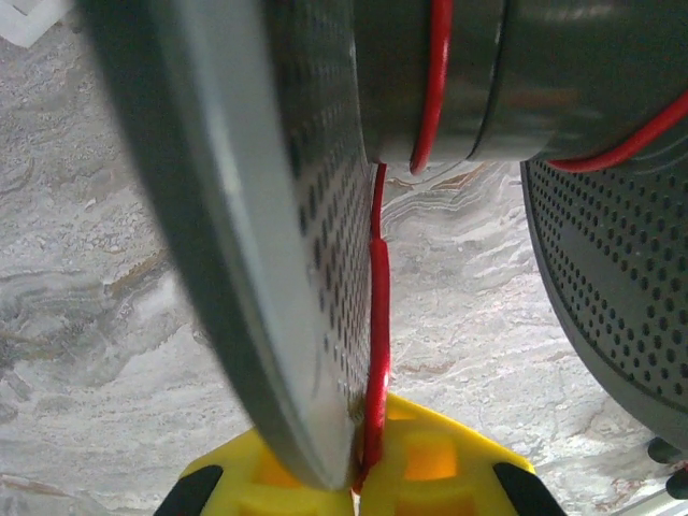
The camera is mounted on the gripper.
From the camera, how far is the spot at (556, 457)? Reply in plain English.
Depth: 28.2 centimeters.
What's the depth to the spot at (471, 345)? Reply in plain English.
Depth: 26.2 centimeters.
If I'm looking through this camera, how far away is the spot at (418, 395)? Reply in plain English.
27.3 centimeters, roughly.
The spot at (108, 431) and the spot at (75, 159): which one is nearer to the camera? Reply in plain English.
Going with the spot at (75, 159).
